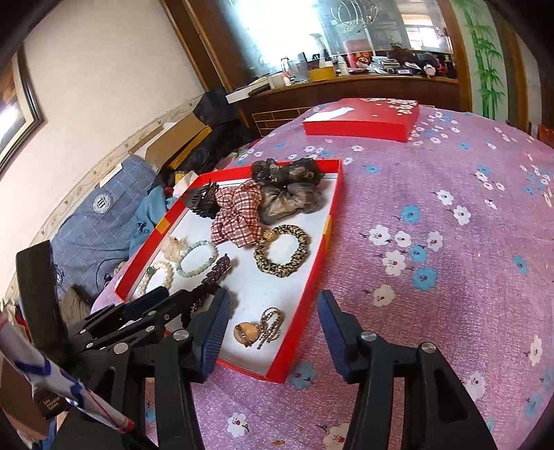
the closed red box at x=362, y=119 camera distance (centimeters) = 34.2
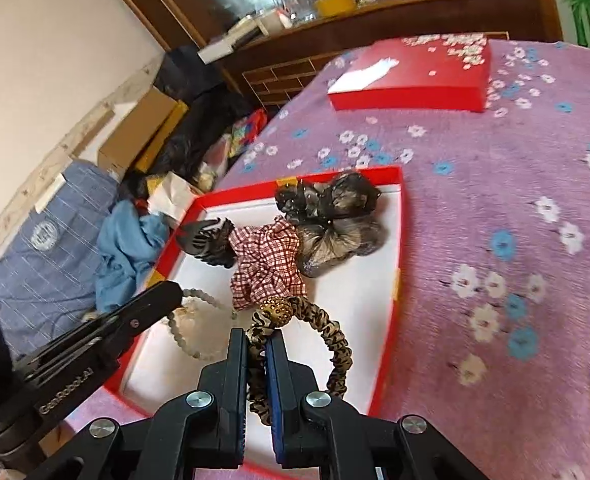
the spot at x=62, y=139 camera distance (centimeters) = 112.7
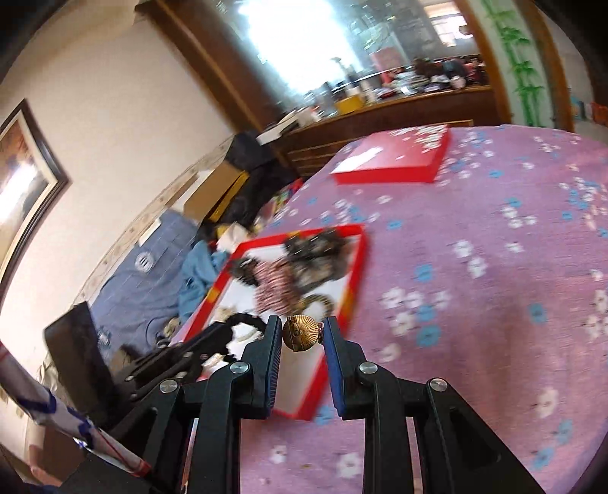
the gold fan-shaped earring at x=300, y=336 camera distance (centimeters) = 11.9
